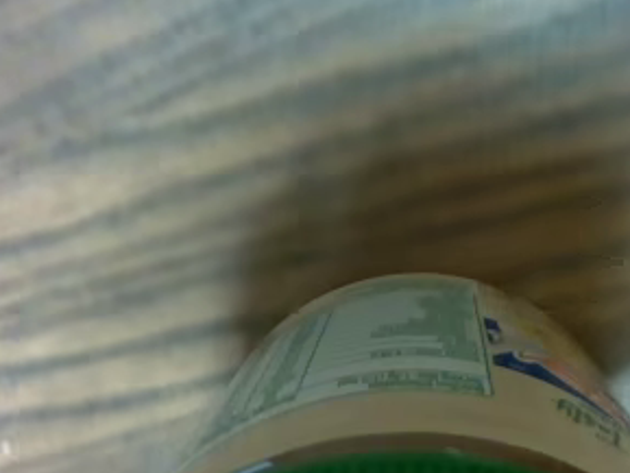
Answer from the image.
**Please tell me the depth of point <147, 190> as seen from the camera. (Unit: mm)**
That's 125 mm.

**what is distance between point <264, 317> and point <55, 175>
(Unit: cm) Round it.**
That's roughly 4 cm.

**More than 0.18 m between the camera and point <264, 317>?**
No

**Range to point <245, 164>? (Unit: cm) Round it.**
Point <245, 164> sits about 12 cm away.

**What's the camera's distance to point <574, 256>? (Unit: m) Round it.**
Depth: 0.11 m.

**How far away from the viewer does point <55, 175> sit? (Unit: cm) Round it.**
That's 13 cm.

